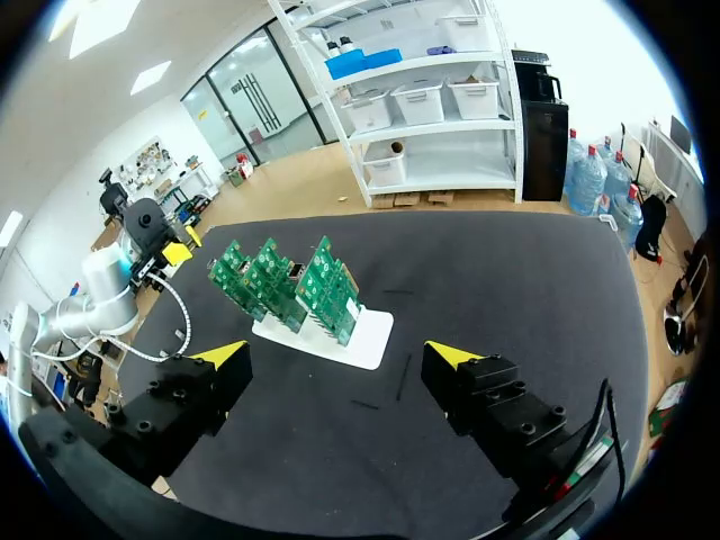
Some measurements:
> What distance separates the spot at pixel <233, 124> from the spot at pixel <259, 325> (m)?
about 4.43 meters
> How far from the camera would you say the spot at pixel <245, 73> is (m)?
about 2.62 meters
> If you measured from the camera, how much farther would the spot at pixel <233, 124> be than the spot at pixel <259, 325> (m)?
about 3.05 meters
> Quick one: depth of the spot at pixel <212, 171> (m)?
about 4.01 meters
> Quick one: depth of the spot at pixel <538, 170> (m)?
about 1.04 meters
